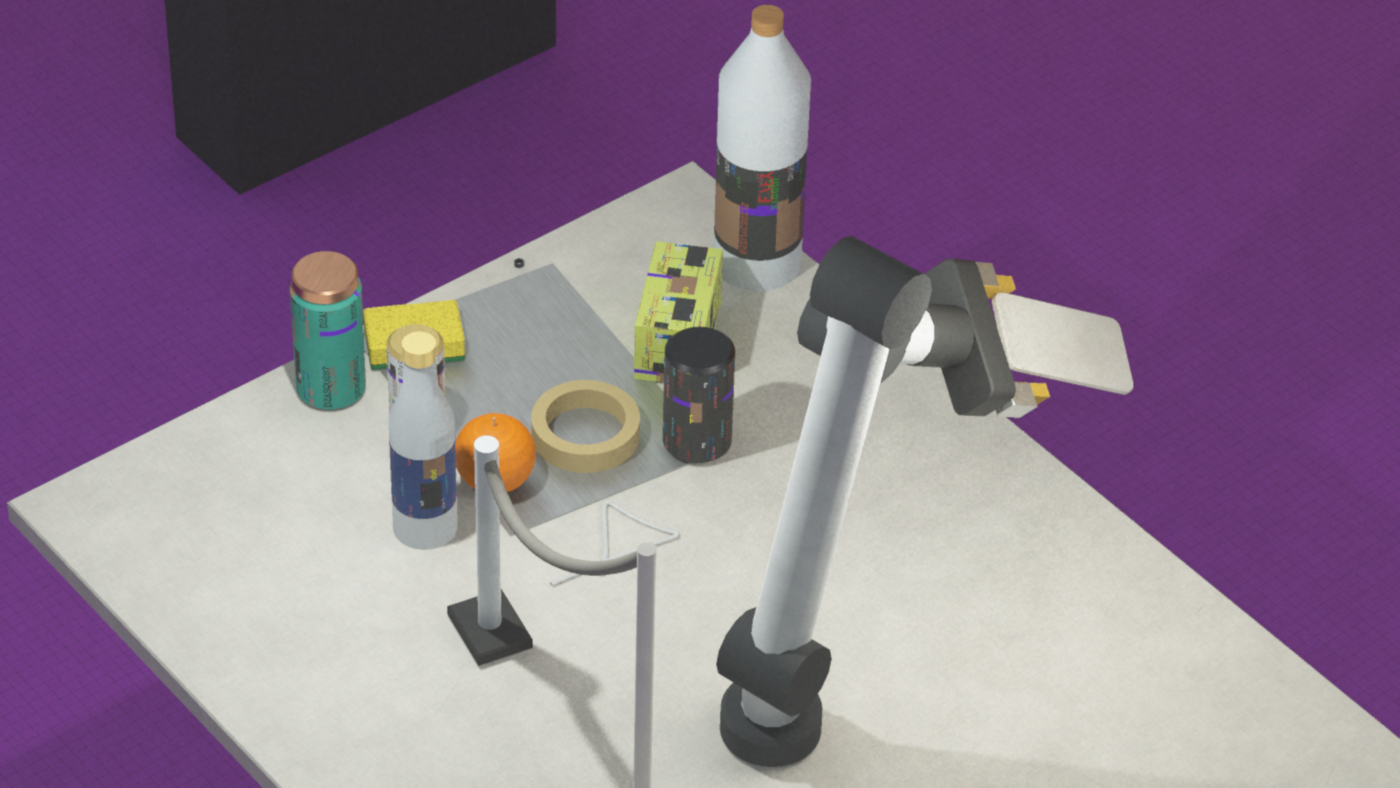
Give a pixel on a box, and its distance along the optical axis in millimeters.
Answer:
[675,301], 3877 millimeters

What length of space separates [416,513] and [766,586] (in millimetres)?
397

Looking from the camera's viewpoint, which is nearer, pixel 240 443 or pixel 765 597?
pixel 765 597

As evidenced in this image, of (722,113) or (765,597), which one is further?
(722,113)

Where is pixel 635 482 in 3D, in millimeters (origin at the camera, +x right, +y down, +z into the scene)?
(-61, 83, 3797)

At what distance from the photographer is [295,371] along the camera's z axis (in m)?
3.854

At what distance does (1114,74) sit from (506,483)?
210.5cm

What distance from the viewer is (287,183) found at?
542.7 centimetres

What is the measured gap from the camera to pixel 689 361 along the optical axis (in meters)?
3.740

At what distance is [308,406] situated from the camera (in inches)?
152.21

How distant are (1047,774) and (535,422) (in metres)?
0.617

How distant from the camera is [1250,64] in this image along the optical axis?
566.2 centimetres

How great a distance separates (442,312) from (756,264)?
31.4 centimetres

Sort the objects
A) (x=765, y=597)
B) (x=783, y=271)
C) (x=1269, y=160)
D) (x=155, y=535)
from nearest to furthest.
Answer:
1. (x=765, y=597)
2. (x=155, y=535)
3. (x=783, y=271)
4. (x=1269, y=160)

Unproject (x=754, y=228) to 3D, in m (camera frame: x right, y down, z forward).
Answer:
(0.053, -0.162, 3.946)

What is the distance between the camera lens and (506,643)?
3624 mm

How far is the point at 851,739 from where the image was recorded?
357.0 centimetres

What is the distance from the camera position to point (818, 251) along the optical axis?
5350mm
